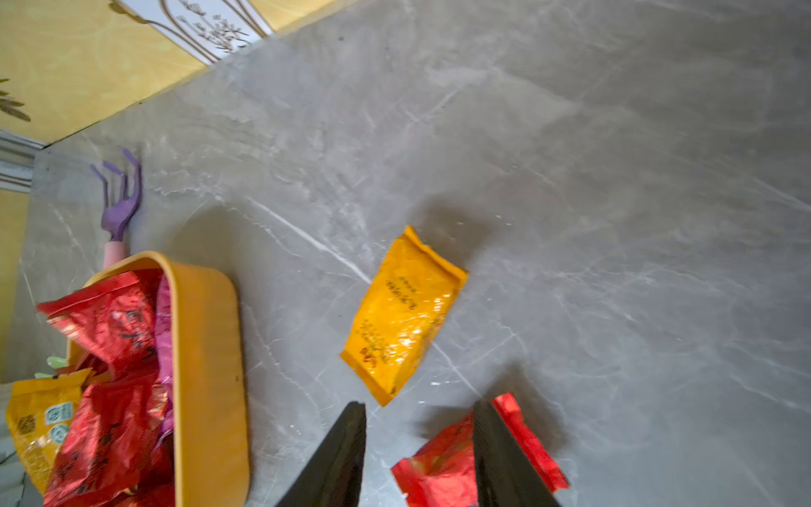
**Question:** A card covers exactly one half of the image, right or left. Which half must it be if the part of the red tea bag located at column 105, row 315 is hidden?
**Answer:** left

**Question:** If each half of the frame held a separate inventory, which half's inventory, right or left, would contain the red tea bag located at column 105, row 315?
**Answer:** left

